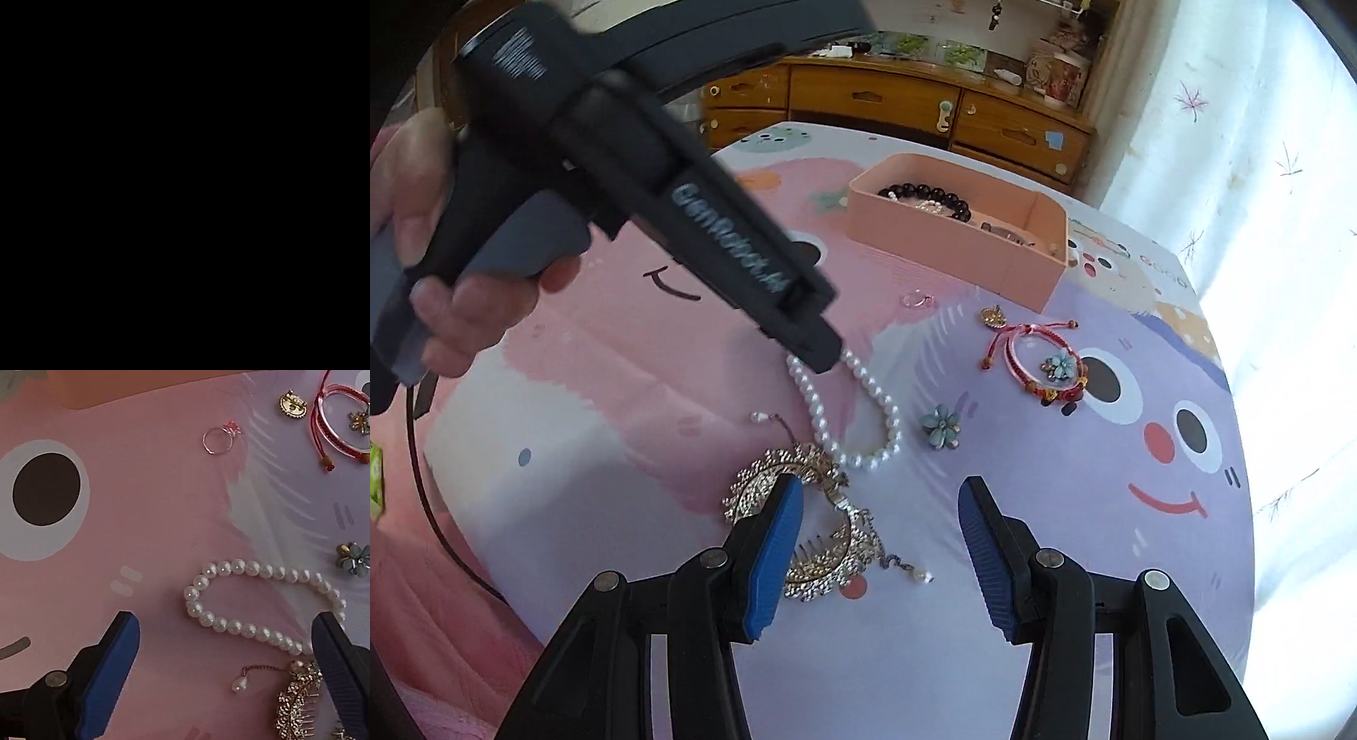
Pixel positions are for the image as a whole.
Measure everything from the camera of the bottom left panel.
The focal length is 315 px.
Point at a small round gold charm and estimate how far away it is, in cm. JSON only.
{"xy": [292, 404], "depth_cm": 19.1}
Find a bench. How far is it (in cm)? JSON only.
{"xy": [153, 495], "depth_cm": 16.2}
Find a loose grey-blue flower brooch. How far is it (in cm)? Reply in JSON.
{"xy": [356, 557], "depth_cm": 17.5}
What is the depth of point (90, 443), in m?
0.160
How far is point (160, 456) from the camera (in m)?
0.168
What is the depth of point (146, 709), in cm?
13.7
